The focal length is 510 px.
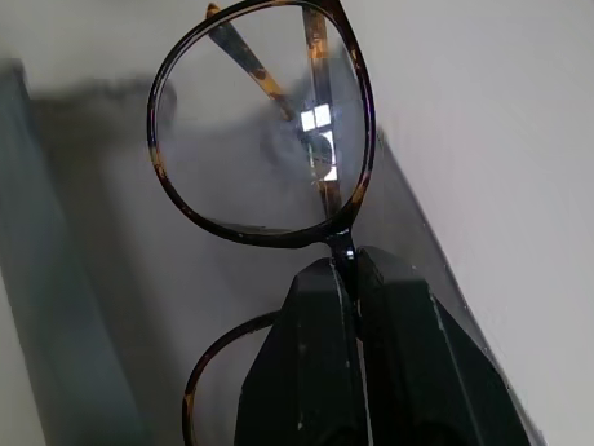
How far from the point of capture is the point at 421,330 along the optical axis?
0.068 metres

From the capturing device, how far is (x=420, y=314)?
0.233 ft

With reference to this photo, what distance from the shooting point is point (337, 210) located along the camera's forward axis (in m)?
0.108

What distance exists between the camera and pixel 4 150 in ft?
0.455

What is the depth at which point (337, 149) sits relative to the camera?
11.1cm

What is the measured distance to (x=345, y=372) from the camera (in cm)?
6.4

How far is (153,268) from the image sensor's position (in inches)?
5.42

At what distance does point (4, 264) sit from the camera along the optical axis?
0.126 m

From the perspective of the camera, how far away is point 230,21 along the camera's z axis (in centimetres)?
11.8
